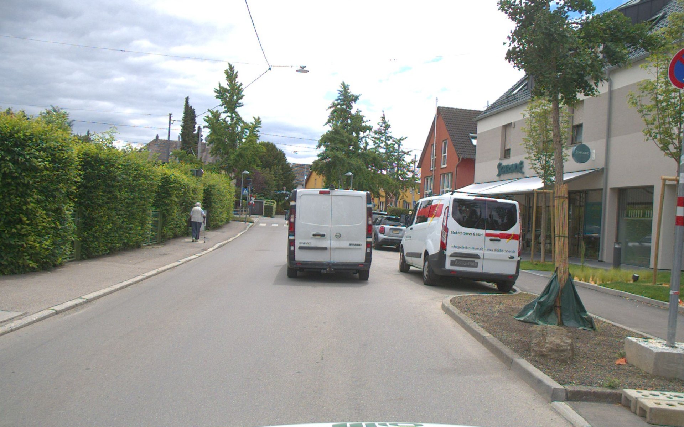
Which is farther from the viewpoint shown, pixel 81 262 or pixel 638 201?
pixel 638 201

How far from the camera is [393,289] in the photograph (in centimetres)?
1131

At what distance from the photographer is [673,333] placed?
8.05 m

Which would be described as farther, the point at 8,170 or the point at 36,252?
the point at 36,252

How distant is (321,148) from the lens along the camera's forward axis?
53.1m

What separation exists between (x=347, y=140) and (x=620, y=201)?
27.0 m

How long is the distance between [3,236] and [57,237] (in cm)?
154

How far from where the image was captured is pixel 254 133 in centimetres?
5576

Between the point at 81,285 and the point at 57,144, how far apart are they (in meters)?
2.64

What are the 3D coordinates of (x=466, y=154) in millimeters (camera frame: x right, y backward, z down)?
(8884, -42864, -3973)

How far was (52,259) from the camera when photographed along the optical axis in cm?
1138

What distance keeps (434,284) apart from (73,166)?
314 inches

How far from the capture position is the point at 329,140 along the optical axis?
45522 mm

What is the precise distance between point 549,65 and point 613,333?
3.63 meters

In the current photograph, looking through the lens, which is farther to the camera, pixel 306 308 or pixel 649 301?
pixel 649 301

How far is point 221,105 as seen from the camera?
53.3 meters

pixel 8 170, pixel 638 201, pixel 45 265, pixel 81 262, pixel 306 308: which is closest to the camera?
pixel 306 308

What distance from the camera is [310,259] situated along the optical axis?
11.9 meters

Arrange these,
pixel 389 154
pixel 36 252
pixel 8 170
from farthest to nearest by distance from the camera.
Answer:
1. pixel 389 154
2. pixel 36 252
3. pixel 8 170

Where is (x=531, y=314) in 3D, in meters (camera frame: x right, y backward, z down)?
(2.48, -7.76, 1.35)

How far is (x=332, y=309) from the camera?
882 cm

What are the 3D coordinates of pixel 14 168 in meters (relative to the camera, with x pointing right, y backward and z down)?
(-5.74, -9.90, -0.69)

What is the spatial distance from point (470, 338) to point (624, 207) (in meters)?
17.2
